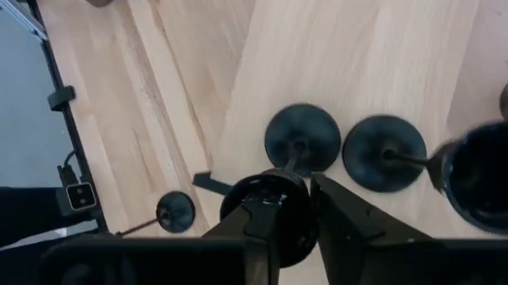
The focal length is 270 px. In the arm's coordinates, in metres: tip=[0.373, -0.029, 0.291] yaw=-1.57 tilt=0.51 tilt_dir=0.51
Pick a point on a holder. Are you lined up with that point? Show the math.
Holder: pixel (301, 140)
Going straight down, the gripper lands at: (295, 182)
Offset right in the image ≈ -0.018 m (measured in the arm's xy plane; from this camera angle, the point appears right of the landing spot)
Offset up in the image ≈ 0.026 m
Image right, in the arm's axes = (cos(yaw), sin(yaw)) = (cos(-1.57), sin(-1.57)) = (0.001, -1.000)
Image up, in the arm's axes = (-sin(yaw), cos(yaw)) = (1.000, 0.001)
Move = offset right · image right + offset up · image up = -0.018 · (0.001, -1.000) + 0.026 · (1.000, 0.001) = (0.026, 0.018) m
Goal = tip + move = (0.373, -0.029) + (0.026, 0.018) = (0.399, -0.011) m
Distance to move = √(0.026² + 0.018²) = 0.032 m
Lined up (within 0.02 m)? 0.032 ≥ 0.02, so no
